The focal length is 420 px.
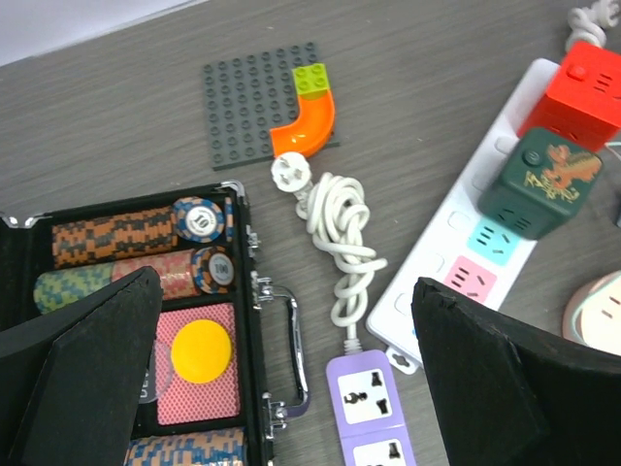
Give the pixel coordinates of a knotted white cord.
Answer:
(349,244)

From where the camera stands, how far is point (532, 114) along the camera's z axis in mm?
343

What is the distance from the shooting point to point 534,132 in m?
0.307

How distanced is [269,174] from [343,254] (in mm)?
125

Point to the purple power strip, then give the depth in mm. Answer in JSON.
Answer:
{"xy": [364, 398], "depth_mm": 309}

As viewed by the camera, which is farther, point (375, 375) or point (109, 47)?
point (109, 47)

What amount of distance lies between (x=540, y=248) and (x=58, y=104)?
0.519 meters

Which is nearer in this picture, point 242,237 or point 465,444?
point 465,444

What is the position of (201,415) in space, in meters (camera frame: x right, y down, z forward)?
(-0.085, 0.141, 0.321)

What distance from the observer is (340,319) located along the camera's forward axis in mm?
339

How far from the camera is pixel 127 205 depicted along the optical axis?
1.220 feet

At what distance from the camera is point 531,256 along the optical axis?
0.365 m

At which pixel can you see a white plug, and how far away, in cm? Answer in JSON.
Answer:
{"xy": [290, 174], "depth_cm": 36.0}

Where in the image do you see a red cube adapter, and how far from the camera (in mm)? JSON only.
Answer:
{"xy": [585, 92], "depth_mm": 314}

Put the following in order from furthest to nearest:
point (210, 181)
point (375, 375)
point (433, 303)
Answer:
1. point (210, 181)
2. point (375, 375)
3. point (433, 303)

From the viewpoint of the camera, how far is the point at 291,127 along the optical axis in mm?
397

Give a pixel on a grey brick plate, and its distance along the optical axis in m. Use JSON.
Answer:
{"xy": [263, 102], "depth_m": 0.430}

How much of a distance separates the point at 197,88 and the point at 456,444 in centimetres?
43.5

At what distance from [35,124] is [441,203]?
443 millimetres

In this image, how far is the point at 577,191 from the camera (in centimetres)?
29.0

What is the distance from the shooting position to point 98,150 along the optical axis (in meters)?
0.437

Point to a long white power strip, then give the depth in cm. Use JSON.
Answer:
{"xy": [467, 263], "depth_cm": 33.8}

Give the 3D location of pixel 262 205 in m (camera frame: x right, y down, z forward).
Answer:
(-0.046, -0.026, 0.401)
